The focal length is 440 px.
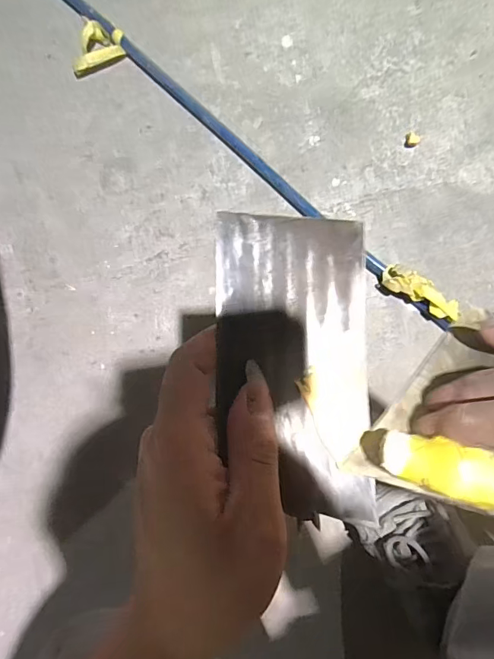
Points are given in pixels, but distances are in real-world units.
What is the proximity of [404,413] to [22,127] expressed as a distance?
21.19 inches

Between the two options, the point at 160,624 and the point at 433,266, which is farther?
the point at 433,266

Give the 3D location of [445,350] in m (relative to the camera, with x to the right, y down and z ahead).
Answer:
(0.104, 0.011, 0.229)

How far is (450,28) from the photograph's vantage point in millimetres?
479

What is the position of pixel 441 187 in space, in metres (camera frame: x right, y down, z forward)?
(0.212, -0.154, 0.477)

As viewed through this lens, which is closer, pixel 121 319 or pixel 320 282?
pixel 320 282

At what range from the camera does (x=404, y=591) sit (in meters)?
0.39

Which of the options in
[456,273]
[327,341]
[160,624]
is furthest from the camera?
[456,273]

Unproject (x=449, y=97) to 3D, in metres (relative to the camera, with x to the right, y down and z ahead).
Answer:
(0.221, -0.254, 0.478)

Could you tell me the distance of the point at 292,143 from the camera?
1.618 ft

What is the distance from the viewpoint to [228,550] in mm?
163

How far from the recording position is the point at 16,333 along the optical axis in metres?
0.51

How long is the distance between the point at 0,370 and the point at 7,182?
0.22 m

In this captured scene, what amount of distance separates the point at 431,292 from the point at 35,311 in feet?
1.44

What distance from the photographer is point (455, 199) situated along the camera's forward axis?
0.48 meters

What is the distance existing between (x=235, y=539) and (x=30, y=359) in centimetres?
42.5

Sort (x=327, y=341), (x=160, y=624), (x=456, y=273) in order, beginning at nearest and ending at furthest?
(x=160, y=624) → (x=327, y=341) → (x=456, y=273)

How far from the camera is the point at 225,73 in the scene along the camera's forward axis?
0.50 meters

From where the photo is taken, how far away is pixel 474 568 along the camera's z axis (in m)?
0.33

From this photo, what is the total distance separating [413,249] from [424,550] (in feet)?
0.97

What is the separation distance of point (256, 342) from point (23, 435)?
0.42 metres

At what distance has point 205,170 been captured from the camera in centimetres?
50.2
